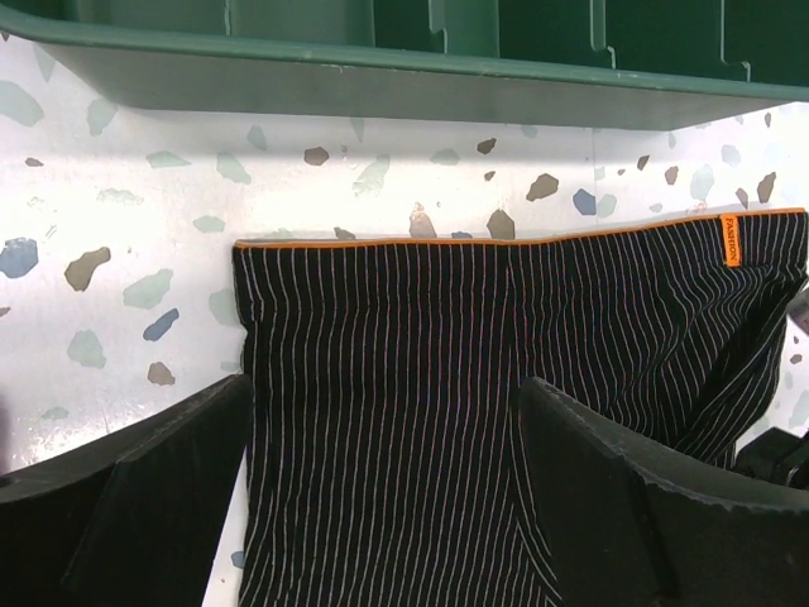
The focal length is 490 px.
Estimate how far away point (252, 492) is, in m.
0.209
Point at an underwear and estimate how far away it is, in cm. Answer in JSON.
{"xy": [392, 350], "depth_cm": 22.2}
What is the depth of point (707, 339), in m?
0.271
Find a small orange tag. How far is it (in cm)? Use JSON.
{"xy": [728, 220], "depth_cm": 26.8}
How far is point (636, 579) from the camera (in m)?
0.075
